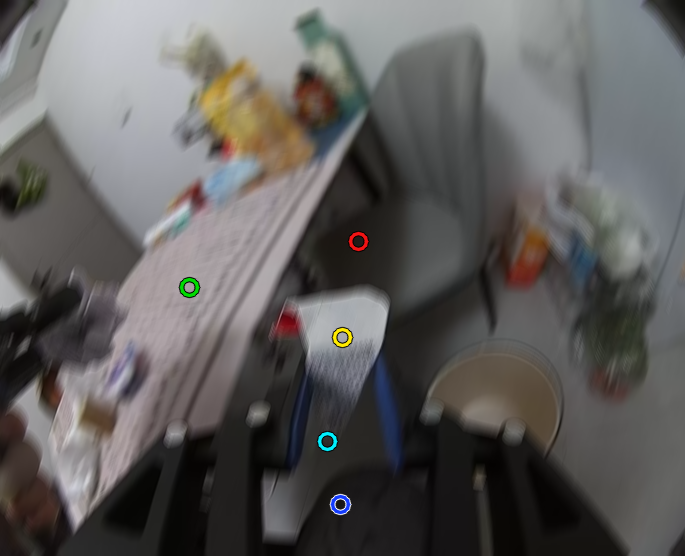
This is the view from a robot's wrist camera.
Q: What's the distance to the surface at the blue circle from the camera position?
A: Depth: 24.6 cm.
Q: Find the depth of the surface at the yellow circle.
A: Looks like 11.4 cm.
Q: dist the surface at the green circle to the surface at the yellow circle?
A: The distance is about 32.5 cm.
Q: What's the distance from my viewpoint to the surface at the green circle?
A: It's about 35.4 cm away.
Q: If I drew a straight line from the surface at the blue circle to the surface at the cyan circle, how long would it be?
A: Approximately 69.9 cm.
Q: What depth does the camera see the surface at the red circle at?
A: I'd estimate 78.3 cm.
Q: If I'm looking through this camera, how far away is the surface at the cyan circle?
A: It's about 86.7 cm away.
